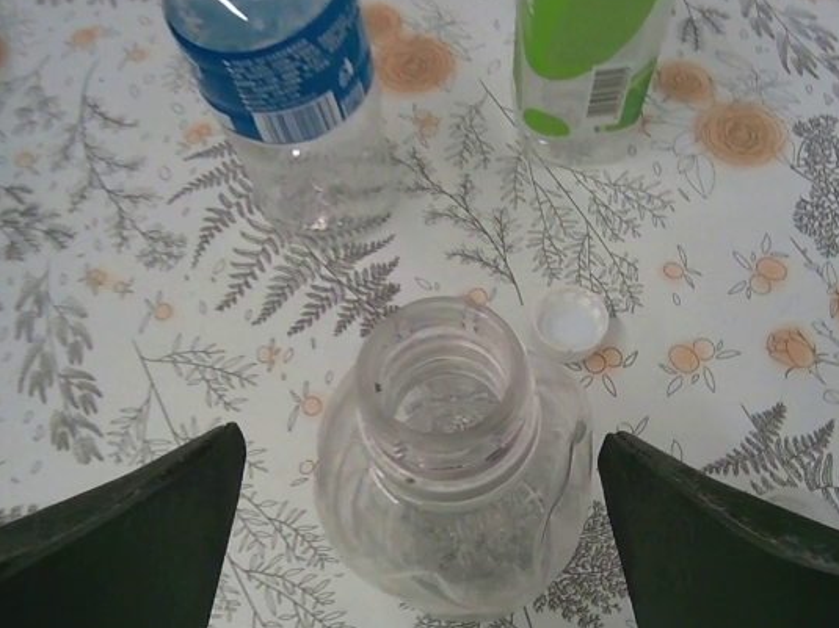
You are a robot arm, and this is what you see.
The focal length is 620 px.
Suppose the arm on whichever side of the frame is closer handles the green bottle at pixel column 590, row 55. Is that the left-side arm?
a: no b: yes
a: no

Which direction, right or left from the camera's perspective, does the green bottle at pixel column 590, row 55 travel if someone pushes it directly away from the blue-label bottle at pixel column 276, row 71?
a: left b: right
b: right

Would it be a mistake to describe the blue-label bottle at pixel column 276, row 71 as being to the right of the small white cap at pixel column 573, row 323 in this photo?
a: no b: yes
b: yes

